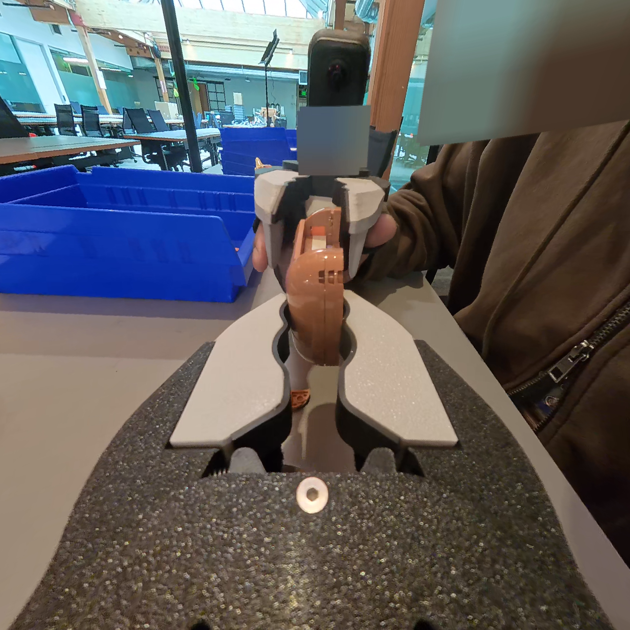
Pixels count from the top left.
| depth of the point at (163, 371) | 22.1 centimetres |
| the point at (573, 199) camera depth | 19.2 centimetres |
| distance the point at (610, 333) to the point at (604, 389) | 3.6 centimetres |
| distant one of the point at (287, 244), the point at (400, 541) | the point at (287, 244) |
